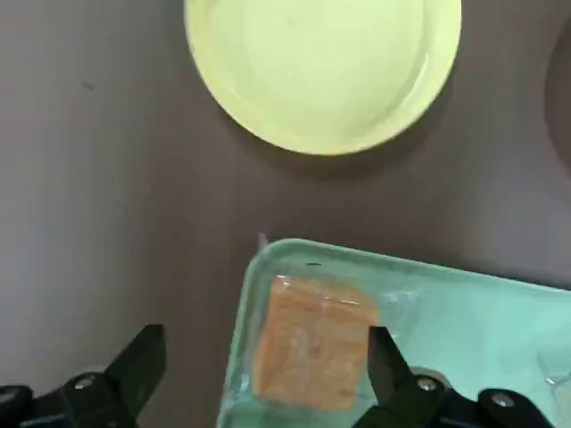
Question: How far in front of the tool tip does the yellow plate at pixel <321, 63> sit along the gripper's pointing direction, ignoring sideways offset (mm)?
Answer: Estimated 112 mm.

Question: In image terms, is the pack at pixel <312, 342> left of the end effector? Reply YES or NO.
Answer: NO

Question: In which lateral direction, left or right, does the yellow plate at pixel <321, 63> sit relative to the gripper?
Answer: Right, I think.

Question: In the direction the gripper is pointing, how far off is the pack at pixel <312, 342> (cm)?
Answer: I'd say 5.8 cm.

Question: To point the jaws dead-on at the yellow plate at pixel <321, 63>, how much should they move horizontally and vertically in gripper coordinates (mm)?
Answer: Move the gripper 31 mm to the right and 149 mm up.

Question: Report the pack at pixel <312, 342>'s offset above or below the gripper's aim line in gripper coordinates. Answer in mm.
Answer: The gripper's vertical error to the pack at pixel <312, 342>, expressed in its own frame, is 35 mm down.

